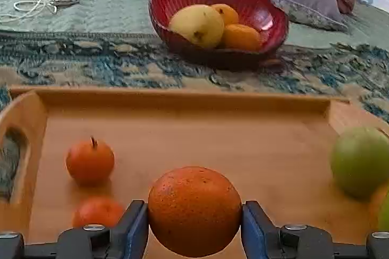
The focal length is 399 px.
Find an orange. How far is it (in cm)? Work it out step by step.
Position in the image: (194, 210)
Endpoints: (194, 165), (194, 257)
Size in the image = 257 − 165 = 92 px
Actual size ≈ 3.3 cm
Distance = focal length × actual size / size in the image = 399 × 3.3 / 92 = 14.3 cm
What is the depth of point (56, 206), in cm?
25.2
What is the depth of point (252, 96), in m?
0.412
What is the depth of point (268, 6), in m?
0.628
